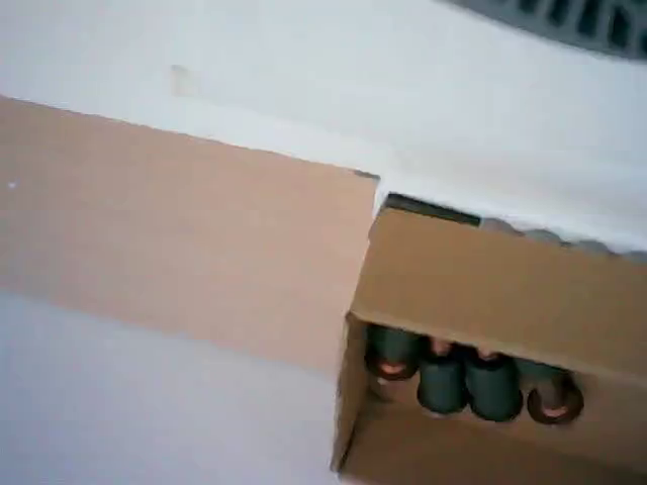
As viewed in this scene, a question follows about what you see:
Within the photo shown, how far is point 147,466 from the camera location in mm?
190

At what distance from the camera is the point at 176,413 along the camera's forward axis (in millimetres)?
199

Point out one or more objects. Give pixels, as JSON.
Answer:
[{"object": "box", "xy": [485, 293]}]
